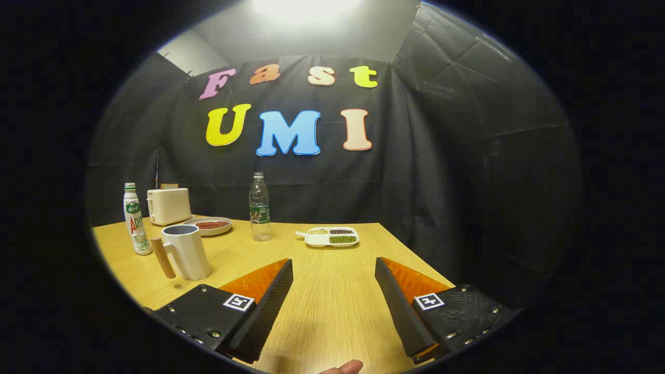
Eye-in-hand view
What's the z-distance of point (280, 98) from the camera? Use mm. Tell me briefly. 839 millimetres or so.
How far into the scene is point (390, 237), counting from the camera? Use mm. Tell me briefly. Approximately 502 millimetres.
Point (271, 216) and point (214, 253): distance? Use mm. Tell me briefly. 536 millimetres or so.
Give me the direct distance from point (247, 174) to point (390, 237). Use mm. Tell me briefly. Roughly 777 millimetres in a straight line.
